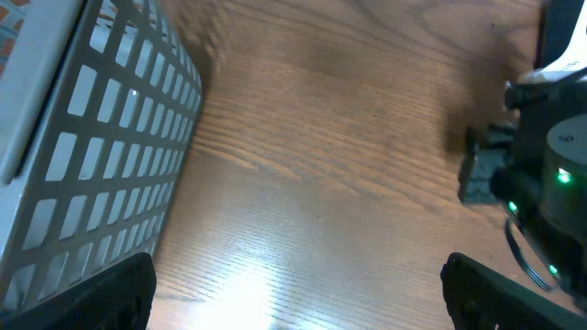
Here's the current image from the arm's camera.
### What about the grey slatted basket @ (86, 195), within 10 centimeters of the jaw tips? Answer yes or no.
No.

